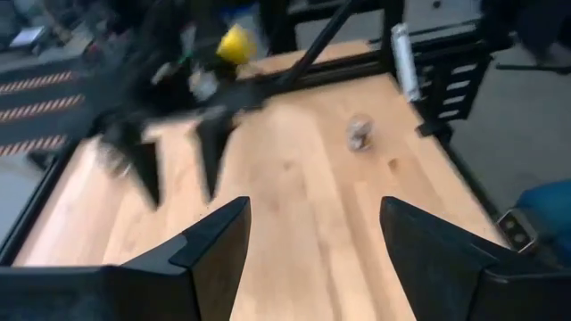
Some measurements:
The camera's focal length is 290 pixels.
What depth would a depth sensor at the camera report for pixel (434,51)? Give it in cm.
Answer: Estimated at 64.9 cm.
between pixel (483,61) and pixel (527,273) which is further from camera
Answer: The farther one is pixel (483,61).
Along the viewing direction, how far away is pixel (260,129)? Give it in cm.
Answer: Roughly 58.9 cm.
